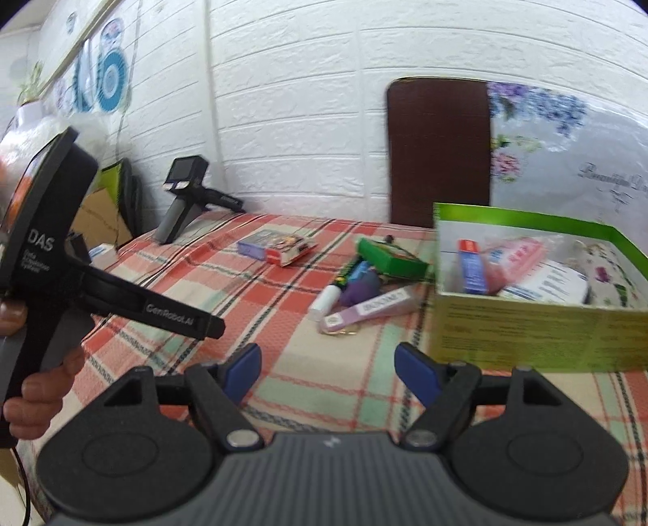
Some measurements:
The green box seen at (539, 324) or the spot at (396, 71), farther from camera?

the spot at (396, 71)

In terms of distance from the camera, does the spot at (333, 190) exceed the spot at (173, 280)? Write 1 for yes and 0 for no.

1

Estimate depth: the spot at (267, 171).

56.5 cm

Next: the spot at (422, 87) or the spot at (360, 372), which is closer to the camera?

the spot at (360, 372)

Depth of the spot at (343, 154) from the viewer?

49.5 cm

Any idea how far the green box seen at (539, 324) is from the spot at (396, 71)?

42.3 cm

